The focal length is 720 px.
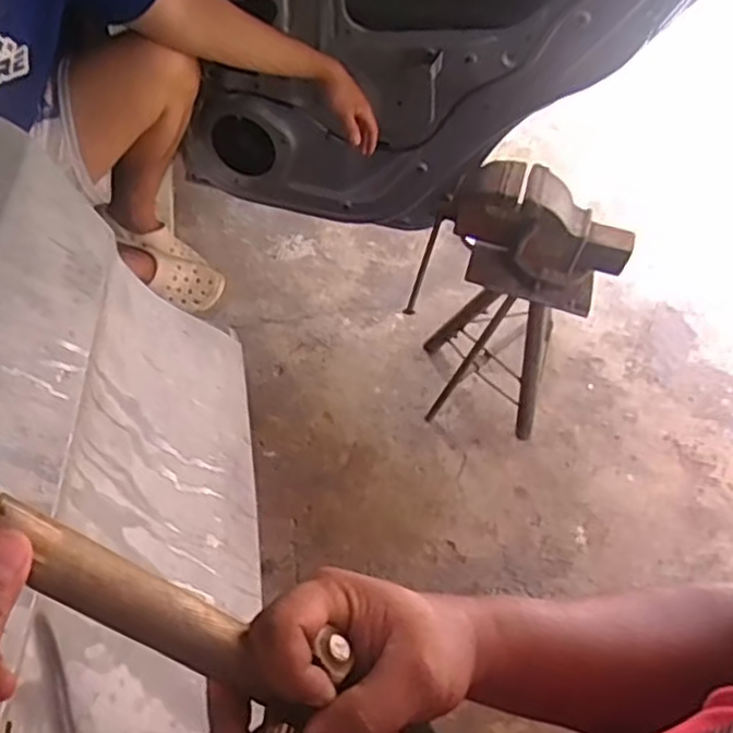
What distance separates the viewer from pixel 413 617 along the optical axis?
0.358 metres

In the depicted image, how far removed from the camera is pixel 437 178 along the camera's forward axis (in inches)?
57.52

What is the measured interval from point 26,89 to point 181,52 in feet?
0.809

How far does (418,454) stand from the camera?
1.708m

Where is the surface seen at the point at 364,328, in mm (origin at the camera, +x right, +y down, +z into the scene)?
(-9, -101, 1938)

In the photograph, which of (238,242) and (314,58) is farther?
(238,242)

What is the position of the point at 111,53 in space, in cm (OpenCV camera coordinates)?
(-39.9, -49.1, 108.7)

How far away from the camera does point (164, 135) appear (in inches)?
48.00

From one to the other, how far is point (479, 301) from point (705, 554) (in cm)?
73.6

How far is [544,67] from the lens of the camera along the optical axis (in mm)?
1210

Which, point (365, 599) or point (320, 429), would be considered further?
point (320, 429)

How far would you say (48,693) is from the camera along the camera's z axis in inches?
16.23

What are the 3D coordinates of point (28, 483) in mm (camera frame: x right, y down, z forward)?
(-202, 70, 412)

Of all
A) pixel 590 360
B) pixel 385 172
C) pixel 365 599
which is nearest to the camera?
pixel 365 599

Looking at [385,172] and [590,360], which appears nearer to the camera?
[385,172]

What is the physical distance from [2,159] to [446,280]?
1654 mm

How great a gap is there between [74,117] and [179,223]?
2.903 ft

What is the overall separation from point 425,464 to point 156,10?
109.3 centimetres

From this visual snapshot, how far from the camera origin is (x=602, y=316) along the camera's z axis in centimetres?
198.3

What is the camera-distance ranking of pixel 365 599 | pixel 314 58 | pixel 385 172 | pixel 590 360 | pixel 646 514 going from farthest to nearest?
pixel 590 360 > pixel 646 514 > pixel 385 172 > pixel 314 58 > pixel 365 599

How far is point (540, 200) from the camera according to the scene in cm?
147.7

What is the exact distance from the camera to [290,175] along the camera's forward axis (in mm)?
1504

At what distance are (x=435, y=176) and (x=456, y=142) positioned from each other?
0.311ft
